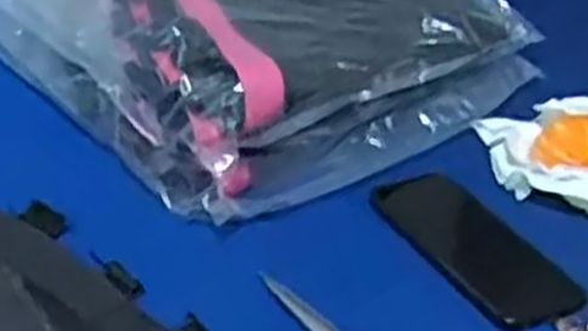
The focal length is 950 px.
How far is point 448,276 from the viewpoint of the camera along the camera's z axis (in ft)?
2.314

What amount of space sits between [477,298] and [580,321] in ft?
0.221

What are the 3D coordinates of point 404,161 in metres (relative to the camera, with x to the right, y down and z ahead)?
(0.092, -0.004, 0.809)

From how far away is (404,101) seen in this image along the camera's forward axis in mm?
847

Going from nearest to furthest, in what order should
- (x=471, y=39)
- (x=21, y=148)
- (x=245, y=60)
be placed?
(x=245, y=60) → (x=21, y=148) → (x=471, y=39)

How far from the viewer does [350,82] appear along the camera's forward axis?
745 mm

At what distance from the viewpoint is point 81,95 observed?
2.652 ft

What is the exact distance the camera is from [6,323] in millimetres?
599

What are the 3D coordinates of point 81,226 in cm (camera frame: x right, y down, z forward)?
(-16.2, 4.6, 71.7)

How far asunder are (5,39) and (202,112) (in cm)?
24.1

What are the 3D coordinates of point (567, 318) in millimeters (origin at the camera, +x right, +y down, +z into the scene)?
(184, 103, 671)

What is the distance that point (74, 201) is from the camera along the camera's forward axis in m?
0.742

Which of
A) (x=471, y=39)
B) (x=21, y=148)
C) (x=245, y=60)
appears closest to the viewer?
(x=245, y=60)

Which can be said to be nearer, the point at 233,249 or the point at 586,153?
the point at 233,249

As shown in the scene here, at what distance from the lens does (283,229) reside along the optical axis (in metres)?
0.728

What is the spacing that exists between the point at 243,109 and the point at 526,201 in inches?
10.32

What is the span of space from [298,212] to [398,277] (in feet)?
0.316

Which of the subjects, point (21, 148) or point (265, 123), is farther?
point (21, 148)

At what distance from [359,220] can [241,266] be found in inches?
4.15

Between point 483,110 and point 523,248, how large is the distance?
24.2 cm

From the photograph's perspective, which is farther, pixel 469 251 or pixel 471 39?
pixel 471 39

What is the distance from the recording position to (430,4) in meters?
0.863

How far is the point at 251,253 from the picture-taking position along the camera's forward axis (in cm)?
70.4
